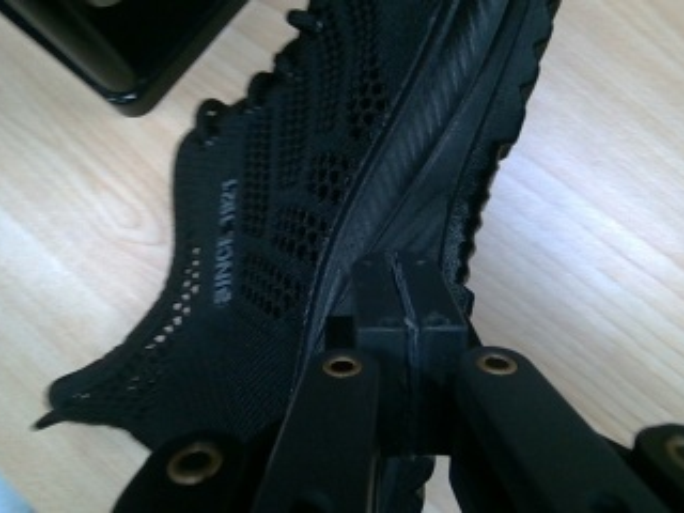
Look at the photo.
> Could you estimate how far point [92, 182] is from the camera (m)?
0.213 meters.
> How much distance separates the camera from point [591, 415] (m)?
0.187 meters.
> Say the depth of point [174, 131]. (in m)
0.214 meters.
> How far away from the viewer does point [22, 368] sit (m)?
0.204 meters.
